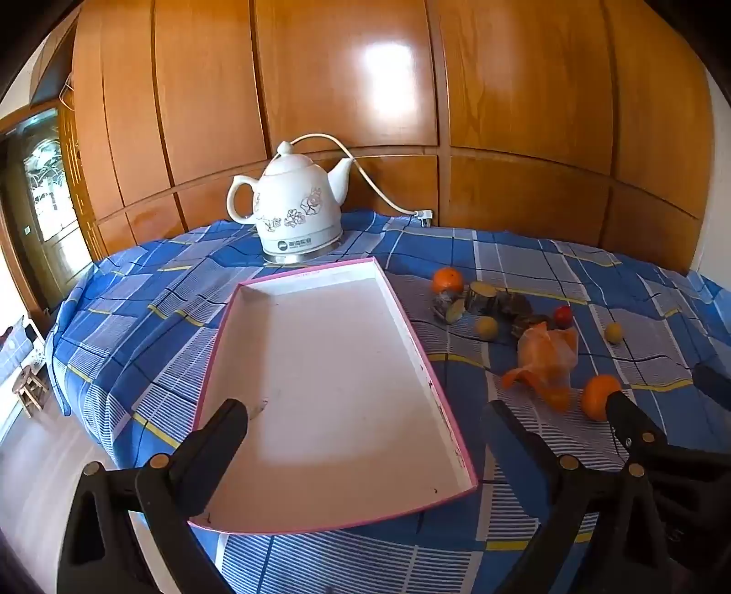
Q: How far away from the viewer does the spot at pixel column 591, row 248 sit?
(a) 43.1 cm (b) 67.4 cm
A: (a) 43.1 cm
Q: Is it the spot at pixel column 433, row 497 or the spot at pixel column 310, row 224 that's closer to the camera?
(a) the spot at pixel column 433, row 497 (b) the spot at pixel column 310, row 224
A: (a) the spot at pixel column 433, row 497
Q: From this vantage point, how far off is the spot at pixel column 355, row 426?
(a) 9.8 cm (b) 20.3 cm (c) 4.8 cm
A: (b) 20.3 cm
